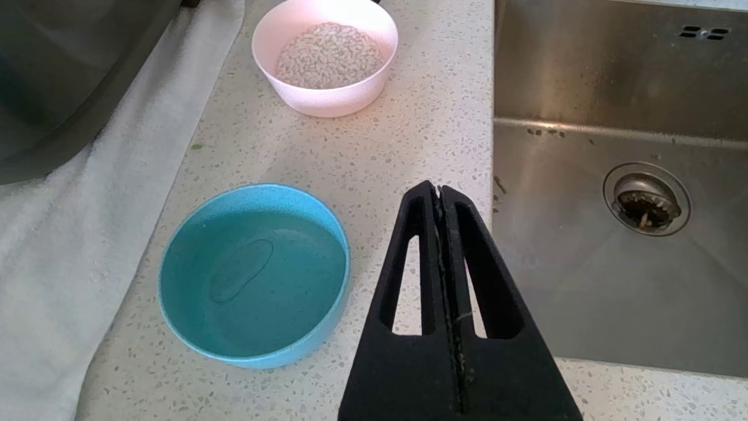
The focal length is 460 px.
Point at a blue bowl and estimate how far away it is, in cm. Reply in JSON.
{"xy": [255, 273], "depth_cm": 32.7}
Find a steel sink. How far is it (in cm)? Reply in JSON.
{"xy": [653, 174], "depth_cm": 51.8}
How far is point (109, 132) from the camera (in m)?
0.384
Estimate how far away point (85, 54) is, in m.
0.330
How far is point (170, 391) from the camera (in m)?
0.294
